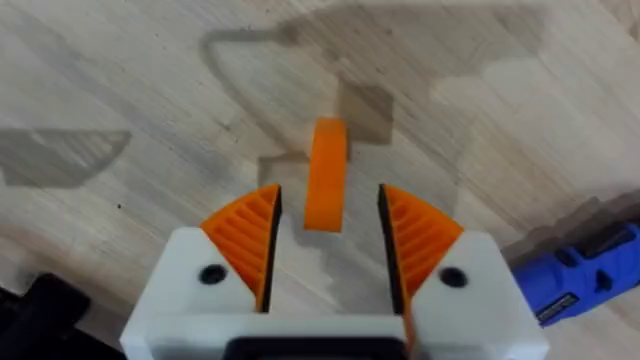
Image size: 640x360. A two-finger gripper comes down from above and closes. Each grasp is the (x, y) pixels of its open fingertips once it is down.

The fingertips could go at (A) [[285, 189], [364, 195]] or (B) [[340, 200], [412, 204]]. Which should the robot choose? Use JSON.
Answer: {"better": "A", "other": "finger_hits_object"}

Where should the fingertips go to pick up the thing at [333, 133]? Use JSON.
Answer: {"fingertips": [[289, 170], [362, 177]]}

